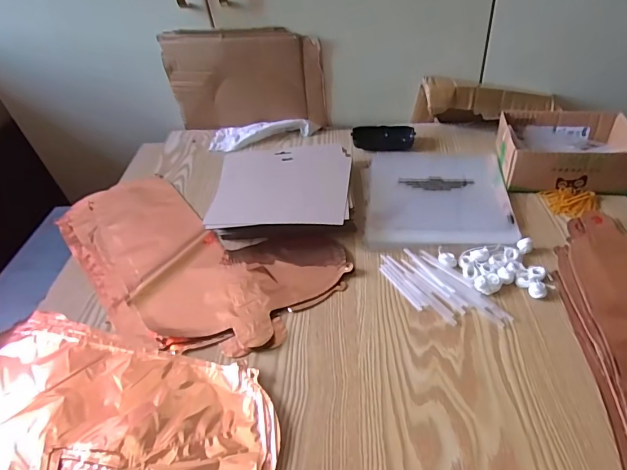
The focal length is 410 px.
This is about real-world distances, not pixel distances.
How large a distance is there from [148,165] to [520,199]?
2.093 ft

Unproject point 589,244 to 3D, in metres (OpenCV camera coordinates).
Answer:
(0.359, 0.012, 0.508)

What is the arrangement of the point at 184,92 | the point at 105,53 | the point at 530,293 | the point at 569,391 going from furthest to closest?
the point at 105,53 → the point at 184,92 → the point at 530,293 → the point at 569,391

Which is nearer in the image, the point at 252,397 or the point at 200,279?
the point at 252,397

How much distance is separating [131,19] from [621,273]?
1.13 m

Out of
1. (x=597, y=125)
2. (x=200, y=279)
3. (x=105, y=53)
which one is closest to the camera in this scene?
(x=200, y=279)

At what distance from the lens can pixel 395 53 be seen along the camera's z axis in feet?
2.41

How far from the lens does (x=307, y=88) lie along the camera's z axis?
0.77 metres

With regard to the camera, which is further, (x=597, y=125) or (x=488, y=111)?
(x=488, y=111)

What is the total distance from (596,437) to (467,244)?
10.16 inches

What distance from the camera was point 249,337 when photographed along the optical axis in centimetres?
46.8

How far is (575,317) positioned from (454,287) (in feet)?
0.44

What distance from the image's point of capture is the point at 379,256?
54.2 cm

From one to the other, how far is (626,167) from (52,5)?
44.96 inches

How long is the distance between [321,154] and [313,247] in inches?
7.23

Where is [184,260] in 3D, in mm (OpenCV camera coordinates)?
(-176, 35, 583)

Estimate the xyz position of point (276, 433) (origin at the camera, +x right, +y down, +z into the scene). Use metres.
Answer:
(-0.034, 0.186, 0.389)

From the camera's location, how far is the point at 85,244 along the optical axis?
0.64m

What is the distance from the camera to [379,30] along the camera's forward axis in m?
0.71

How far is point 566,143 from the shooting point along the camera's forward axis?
62.8cm

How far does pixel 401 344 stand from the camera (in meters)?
0.45

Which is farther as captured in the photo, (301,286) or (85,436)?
(301,286)

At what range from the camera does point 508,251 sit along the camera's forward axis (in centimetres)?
50.8
